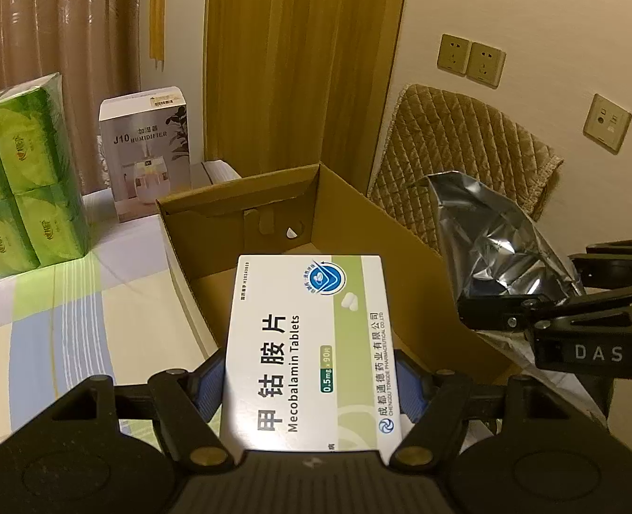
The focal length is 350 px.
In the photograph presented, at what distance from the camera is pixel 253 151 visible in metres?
0.750

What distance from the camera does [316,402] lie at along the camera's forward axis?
12.4 centimetres

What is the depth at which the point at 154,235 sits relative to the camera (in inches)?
19.58

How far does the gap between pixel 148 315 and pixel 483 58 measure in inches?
31.16

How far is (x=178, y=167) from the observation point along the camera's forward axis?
509 millimetres

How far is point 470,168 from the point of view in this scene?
68.2 centimetres

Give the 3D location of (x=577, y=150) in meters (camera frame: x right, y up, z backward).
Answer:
(0.506, 0.211, -0.522)

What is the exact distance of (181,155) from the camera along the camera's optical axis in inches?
19.68

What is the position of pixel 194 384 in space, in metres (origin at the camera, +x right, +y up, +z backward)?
(-0.039, -0.040, -0.102)

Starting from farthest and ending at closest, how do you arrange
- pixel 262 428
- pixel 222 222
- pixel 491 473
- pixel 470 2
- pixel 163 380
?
pixel 470 2 → pixel 222 222 → pixel 262 428 → pixel 163 380 → pixel 491 473

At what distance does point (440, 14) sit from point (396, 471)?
898mm

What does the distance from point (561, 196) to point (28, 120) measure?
889mm

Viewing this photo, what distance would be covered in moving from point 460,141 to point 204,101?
0.535 m

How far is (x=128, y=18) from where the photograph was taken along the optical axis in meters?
0.959

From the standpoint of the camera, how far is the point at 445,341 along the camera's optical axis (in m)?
0.335

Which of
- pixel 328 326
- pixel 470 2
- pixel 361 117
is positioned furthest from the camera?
pixel 361 117

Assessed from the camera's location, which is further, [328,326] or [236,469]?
[328,326]

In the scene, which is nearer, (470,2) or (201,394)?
(201,394)

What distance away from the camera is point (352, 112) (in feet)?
2.799

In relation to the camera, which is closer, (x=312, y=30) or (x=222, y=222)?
(x=222, y=222)

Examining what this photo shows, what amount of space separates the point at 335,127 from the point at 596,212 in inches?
25.23

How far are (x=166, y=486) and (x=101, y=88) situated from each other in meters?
1.442

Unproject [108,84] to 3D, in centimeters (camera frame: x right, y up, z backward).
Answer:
(-78.2, 66.6, -104.9)
